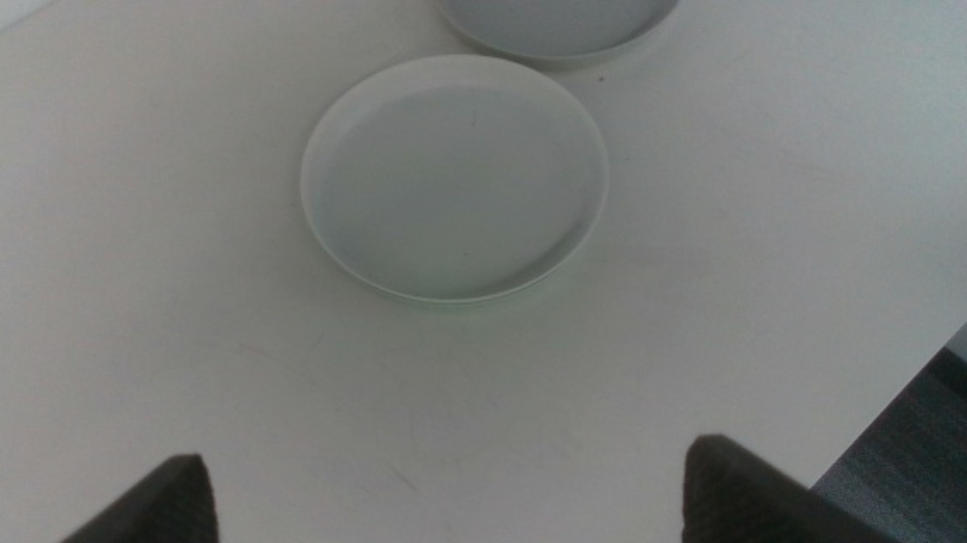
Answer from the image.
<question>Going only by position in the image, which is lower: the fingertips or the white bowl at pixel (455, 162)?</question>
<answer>The fingertips are lower in the image.</answer>
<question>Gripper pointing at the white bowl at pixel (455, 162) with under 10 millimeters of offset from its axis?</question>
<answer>nope</answer>
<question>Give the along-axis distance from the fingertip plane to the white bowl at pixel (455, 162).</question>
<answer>Around 0.408 meters forward.</answer>
